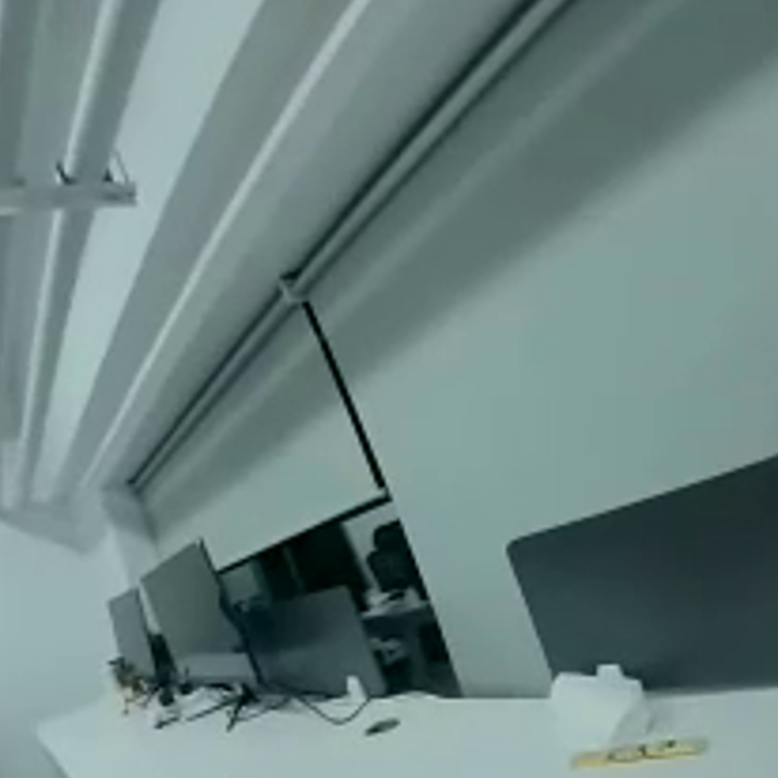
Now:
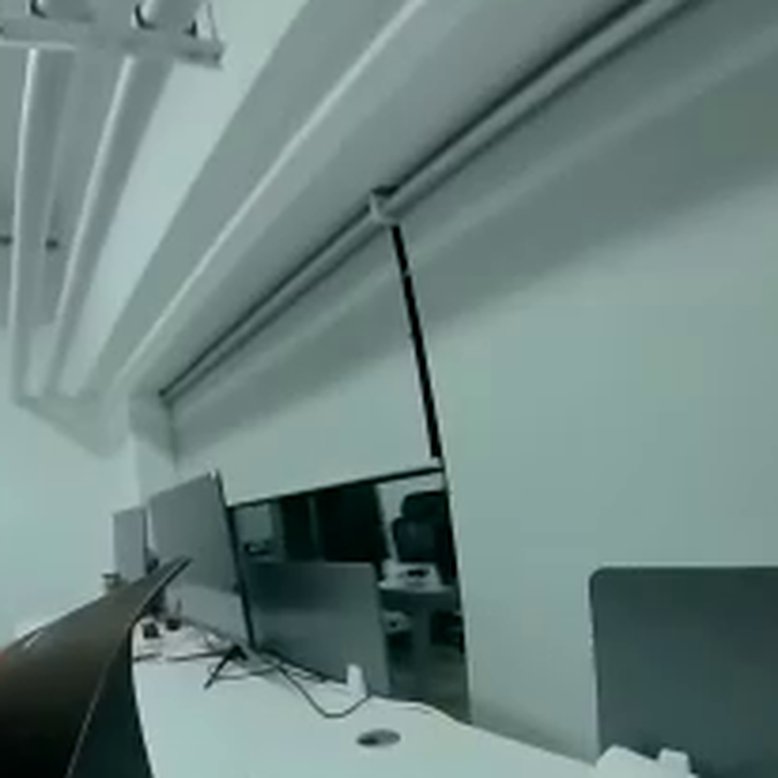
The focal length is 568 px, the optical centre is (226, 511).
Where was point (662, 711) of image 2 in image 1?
[595, 638]
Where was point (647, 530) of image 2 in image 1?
[560, 504]
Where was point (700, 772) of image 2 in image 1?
[632, 675]
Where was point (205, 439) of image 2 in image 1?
[179, 517]
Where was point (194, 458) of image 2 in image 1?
[172, 535]
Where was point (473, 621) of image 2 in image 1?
[447, 623]
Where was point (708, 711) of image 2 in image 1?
[632, 627]
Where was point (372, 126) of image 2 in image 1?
[268, 228]
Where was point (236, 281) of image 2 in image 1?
[180, 372]
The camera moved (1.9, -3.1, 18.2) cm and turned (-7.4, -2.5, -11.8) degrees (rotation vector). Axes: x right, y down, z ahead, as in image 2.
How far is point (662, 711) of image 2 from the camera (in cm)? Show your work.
Same point in image 1: (595, 638)
Lens distortion: too large to triangulate
Estimated depth: about 49.6 cm
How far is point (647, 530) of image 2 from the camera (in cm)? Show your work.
Same point in image 1: (560, 504)
Lens distortion: too large to triangulate
Estimated depth: about 74.7 cm
